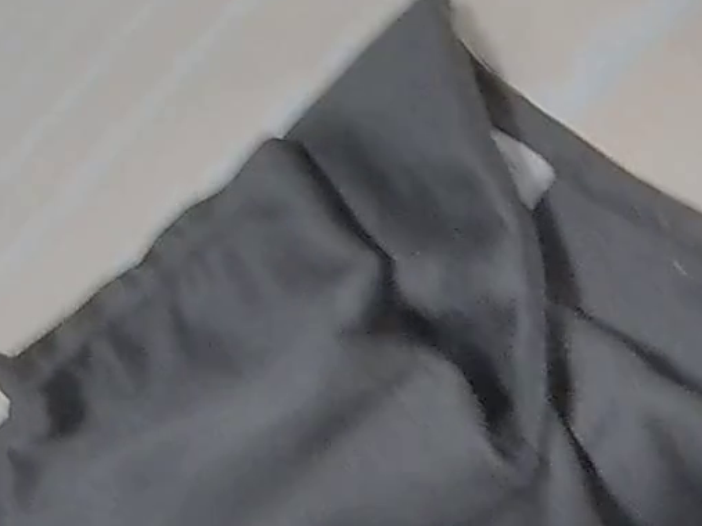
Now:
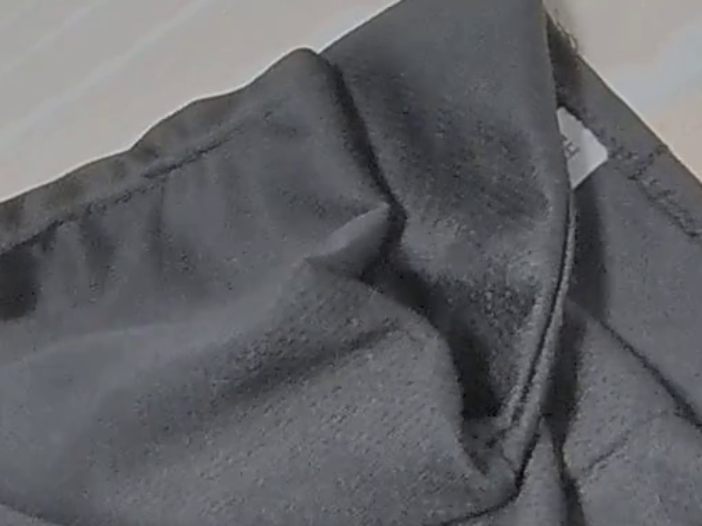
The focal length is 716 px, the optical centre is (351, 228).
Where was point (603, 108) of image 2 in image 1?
[534, 126]
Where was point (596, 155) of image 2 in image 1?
[539, 170]
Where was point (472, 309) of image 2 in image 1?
[471, 331]
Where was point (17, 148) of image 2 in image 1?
[17, 275]
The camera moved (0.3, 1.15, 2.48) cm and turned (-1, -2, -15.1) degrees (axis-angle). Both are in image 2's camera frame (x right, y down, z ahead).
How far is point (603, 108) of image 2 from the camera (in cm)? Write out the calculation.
Match in image 1: (534, 126)
Lens distortion: too large to triangulate
Estimated depth ≈ 15.5 cm
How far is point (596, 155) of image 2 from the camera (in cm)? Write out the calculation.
Match in image 1: (539, 170)
Lens distortion: too large to triangulate
Estimated depth ≈ 14.9 cm
